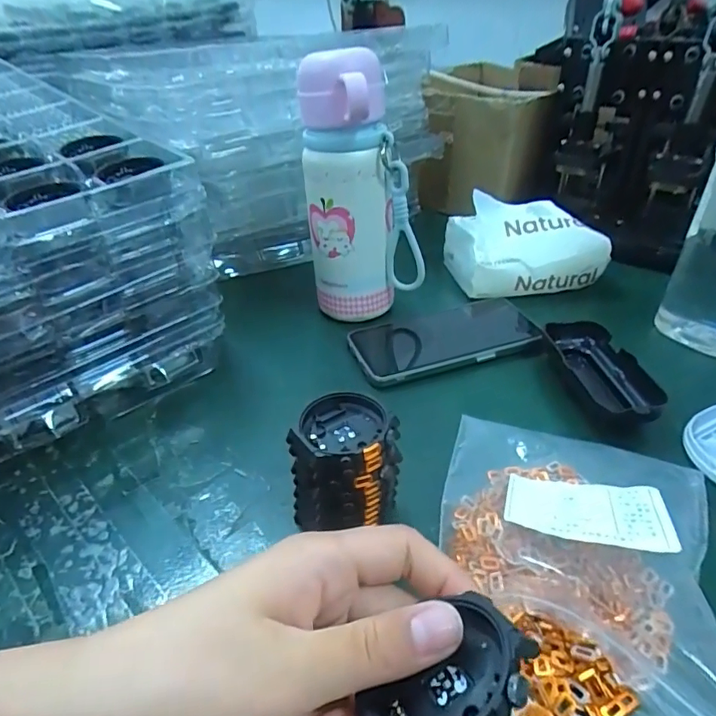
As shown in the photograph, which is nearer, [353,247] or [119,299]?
[119,299]

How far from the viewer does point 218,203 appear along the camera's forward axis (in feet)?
1.637

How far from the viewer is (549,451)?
0.337 metres

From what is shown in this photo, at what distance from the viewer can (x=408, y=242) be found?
0.440 meters

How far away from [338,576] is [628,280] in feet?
1.579

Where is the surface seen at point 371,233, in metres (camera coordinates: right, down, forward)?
(0.011, -0.106, 0.439)

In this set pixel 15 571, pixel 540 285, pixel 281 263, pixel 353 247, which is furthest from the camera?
pixel 281 263

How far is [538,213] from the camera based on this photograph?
520 mm

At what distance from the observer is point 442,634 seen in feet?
0.535

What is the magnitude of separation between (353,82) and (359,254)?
13.5 cm

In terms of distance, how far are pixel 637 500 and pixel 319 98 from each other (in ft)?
1.119

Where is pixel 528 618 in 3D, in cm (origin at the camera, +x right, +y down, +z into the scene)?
(8.1, 12.4, 24.5)

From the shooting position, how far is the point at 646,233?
59.7cm

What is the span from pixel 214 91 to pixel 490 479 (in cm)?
39.7

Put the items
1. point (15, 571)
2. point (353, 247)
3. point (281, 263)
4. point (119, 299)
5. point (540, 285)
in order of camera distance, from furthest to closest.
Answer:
point (281, 263)
point (540, 285)
point (353, 247)
point (119, 299)
point (15, 571)

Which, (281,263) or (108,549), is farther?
(281,263)

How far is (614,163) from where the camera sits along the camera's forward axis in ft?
2.003

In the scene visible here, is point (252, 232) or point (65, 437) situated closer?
point (65, 437)

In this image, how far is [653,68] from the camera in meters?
0.538

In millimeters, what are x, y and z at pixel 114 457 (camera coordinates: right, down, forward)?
(-167, 68, 352)

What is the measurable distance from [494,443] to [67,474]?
0.283 metres

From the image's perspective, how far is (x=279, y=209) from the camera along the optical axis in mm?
511

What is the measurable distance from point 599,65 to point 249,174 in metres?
0.380
